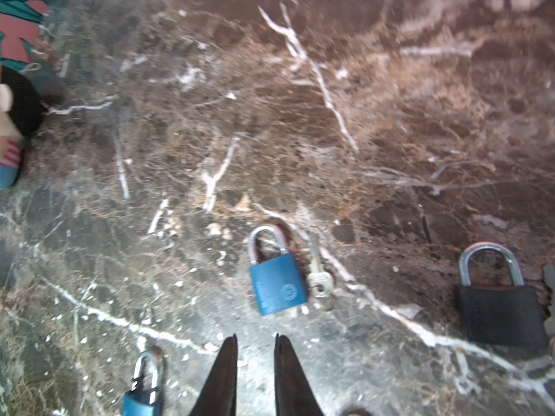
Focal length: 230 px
1. Tell which is farther away: the black padlock at column 500, row 312 or the small key at column 317, row 274.
small key
2. depth of the blue padlock at column 278, row 285
Use m. Number only.
0.167
3. Checking: how far is point column 151, row 351 from my camera right now? Use m. Number only.
0.201
4. I'm trying to figure out if point column 524, row 312 or point column 272, row 334 is closer to the camera. Which?
point column 524, row 312
5. Is it point column 284, row 348 or point column 327, row 172 that's farther from the camera?
point column 327, row 172
